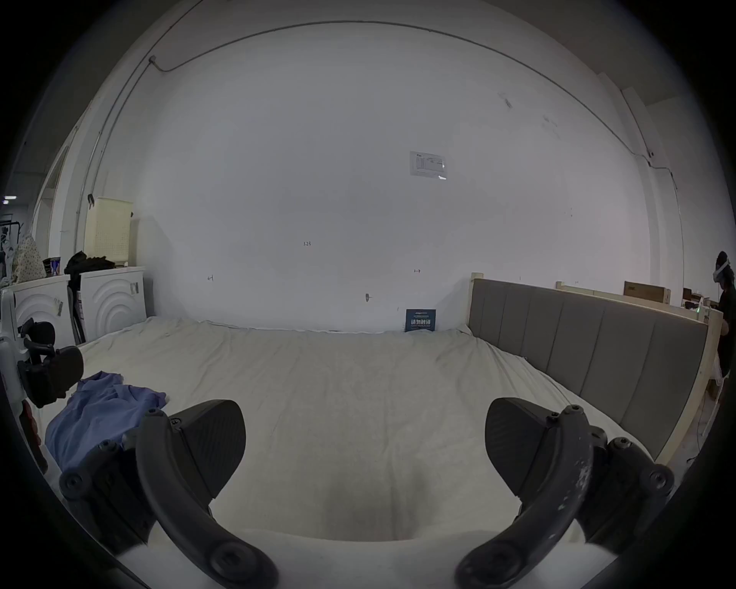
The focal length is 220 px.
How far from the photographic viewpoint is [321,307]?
1.181 metres

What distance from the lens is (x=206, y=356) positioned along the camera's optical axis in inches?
25.34

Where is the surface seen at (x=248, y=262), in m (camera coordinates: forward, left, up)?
(1.124, 0.686, 0.188)

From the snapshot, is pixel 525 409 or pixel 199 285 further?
pixel 199 285

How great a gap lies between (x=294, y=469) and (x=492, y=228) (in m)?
1.462

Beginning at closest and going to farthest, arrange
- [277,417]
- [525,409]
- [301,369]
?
[525,409], [277,417], [301,369]

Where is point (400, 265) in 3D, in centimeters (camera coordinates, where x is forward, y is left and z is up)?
(118.0, -17.9, 16.3)

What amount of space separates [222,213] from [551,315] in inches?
65.47

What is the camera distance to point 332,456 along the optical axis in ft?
1.079

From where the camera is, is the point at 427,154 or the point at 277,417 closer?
the point at 277,417

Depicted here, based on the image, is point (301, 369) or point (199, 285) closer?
point (301, 369)

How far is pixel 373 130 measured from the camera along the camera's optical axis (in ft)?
3.475

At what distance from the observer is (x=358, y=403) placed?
504 millimetres

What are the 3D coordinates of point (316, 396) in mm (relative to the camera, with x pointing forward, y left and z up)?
(519, 136, -264)

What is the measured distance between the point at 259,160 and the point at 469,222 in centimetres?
131.9

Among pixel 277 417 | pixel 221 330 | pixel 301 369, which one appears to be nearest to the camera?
pixel 277 417

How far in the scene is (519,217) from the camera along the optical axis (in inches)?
46.24

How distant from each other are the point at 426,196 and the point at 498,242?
543mm

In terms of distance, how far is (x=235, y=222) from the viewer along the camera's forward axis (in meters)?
1.087

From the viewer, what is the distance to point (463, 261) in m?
1.195

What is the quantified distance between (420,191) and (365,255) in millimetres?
489

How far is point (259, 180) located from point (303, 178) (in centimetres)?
27.2

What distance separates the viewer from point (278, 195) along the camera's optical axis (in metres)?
1.084
